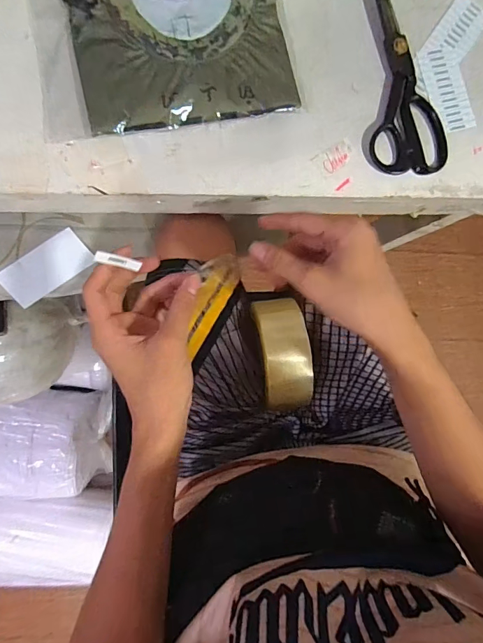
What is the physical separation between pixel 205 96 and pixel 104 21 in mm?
120

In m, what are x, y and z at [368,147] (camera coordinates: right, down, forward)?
(0.131, -0.181, 0.412)

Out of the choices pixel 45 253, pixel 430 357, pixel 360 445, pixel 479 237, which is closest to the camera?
pixel 430 357

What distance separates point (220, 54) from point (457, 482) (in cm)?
43.9

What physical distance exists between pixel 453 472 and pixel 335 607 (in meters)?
0.141

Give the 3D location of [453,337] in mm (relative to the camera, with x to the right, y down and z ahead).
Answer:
(711, 51, 1385)

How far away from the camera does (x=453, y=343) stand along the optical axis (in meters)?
1.386

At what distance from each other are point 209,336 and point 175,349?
0.152m

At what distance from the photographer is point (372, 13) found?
415mm

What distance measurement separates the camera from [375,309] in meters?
0.293

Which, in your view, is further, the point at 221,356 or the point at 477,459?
the point at 221,356

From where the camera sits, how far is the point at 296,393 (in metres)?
0.436

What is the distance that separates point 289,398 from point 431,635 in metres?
0.219

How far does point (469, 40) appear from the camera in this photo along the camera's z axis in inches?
16.94

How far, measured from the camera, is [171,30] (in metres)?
0.370

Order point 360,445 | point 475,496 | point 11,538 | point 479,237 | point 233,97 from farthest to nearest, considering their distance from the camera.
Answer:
point 479,237 > point 11,538 > point 360,445 > point 233,97 > point 475,496

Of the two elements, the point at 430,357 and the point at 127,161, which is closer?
the point at 430,357

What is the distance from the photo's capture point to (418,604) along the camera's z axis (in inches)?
11.21

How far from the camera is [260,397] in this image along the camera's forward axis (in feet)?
1.534

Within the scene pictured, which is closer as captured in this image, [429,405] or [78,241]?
[429,405]

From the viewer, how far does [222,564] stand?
381 millimetres

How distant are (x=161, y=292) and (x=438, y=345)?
129.0cm

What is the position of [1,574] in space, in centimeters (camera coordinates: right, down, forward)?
(-63.2, 66.2, 106.2)
